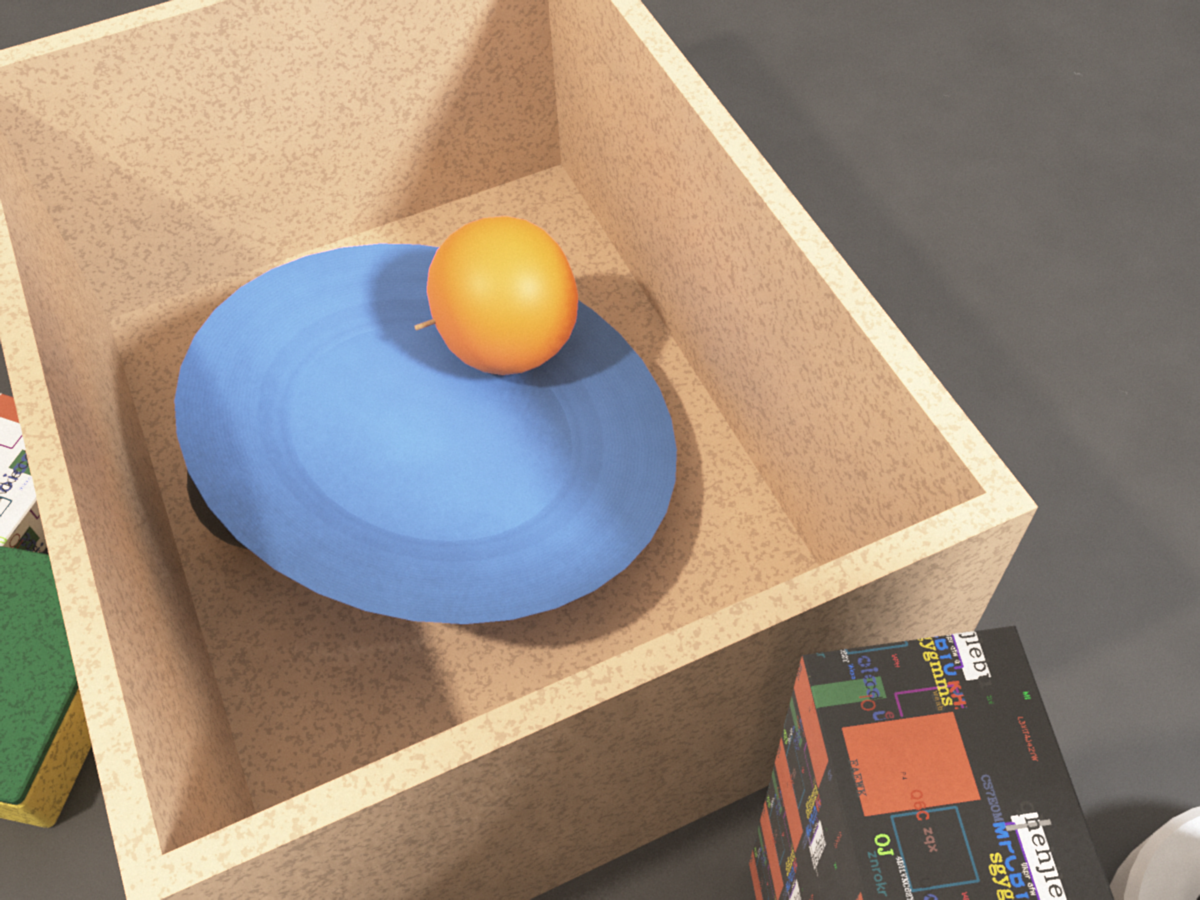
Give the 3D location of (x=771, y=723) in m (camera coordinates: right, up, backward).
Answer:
(0.064, -0.102, -0.450)

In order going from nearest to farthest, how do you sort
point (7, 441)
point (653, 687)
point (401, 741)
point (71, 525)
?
point (653, 687) < point (71, 525) < point (401, 741) < point (7, 441)

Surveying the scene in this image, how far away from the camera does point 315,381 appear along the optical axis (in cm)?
57.0

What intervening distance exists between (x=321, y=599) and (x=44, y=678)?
0.402ft

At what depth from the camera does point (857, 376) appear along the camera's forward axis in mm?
456

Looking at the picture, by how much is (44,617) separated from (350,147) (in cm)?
29.0

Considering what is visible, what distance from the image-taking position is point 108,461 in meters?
0.498

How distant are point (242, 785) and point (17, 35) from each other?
585 mm

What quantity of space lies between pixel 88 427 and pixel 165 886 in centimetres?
21.6

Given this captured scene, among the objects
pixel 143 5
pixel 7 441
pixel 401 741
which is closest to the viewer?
pixel 401 741

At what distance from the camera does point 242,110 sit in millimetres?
608

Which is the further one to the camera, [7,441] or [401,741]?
[7,441]

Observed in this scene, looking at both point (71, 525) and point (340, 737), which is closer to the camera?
point (71, 525)

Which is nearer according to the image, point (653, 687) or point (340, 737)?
point (653, 687)

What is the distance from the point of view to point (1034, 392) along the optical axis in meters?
0.628

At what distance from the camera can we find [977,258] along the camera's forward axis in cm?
68.1

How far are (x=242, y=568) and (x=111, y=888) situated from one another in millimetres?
152

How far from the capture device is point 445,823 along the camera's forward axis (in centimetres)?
38.3

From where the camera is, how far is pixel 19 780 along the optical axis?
1.608ft

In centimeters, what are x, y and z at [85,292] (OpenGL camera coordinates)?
(-26.7, 8.2, -62.3)

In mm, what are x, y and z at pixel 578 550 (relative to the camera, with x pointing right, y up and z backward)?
(-10, -45, -534)

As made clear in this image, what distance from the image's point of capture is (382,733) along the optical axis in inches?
20.96

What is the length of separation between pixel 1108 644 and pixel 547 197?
393mm
